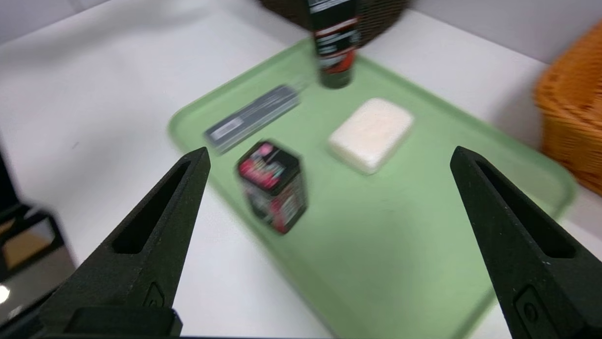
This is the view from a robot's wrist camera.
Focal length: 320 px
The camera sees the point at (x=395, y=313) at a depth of 10.0 in.
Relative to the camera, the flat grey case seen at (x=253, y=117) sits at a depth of 15.0 in.
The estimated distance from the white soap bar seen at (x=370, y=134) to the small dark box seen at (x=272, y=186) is 5.6 in.
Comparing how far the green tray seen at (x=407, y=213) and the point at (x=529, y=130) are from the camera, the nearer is the green tray seen at (x=407, y=213).
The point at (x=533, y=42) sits 16.7 in from the camera.
